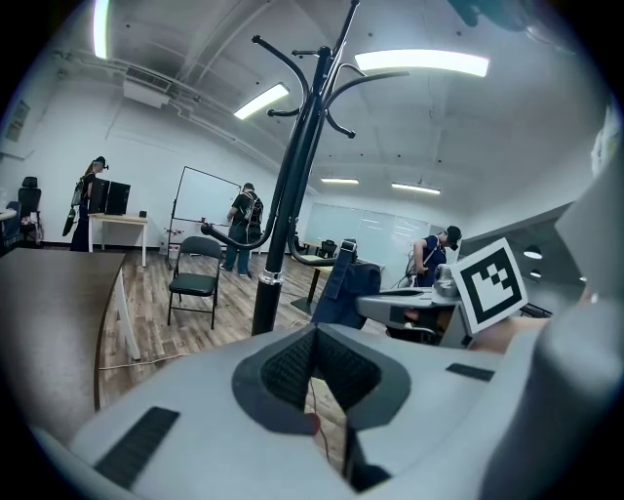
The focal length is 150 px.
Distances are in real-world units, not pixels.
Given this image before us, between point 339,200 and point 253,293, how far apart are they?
4.190 m

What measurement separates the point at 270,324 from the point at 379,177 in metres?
5.337

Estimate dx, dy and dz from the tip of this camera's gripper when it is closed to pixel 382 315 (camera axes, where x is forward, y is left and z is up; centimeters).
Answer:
(4.8, -7.7, -2.7)

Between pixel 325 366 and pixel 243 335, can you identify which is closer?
pixel 325 366

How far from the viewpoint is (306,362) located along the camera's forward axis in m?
0.088

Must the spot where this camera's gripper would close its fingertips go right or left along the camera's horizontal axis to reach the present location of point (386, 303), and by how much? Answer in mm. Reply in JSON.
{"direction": "right", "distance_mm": 79}

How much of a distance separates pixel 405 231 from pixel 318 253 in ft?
9.163

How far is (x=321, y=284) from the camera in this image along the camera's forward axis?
3.348 meters

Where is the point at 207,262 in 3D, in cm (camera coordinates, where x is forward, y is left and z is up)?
(269.4, 219.2, -27.2)

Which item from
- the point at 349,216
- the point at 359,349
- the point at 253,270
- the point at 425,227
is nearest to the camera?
the point at 359,349

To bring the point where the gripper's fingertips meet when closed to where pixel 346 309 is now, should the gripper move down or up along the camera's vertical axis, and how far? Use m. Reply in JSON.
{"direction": "down", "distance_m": 0.032}

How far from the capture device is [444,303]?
0.110m

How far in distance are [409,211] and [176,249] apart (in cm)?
579.8

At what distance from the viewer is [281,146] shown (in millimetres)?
3566

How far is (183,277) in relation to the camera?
44.16 inches

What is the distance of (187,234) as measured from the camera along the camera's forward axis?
226.6 cm

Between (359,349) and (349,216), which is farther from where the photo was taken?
(349,216)

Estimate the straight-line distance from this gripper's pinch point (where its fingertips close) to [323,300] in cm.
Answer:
9.6

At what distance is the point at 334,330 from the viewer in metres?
0.092

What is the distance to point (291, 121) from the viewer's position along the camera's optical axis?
9.423 ft

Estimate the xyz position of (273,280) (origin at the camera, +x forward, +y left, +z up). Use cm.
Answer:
(27.9, 7.5, -6.2)

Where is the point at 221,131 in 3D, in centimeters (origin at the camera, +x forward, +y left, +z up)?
(237.2, 194.8, 254.8)

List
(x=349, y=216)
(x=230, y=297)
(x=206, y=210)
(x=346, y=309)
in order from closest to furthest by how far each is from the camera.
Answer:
(x=346, y=309) < (x=230, y=297) < (x=206, y=210) < (x=349, y=216)

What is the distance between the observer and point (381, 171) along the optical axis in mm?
4033

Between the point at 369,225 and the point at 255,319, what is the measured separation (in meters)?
4.613

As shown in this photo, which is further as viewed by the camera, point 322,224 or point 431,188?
point 322,224

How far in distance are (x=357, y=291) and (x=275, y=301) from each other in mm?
171
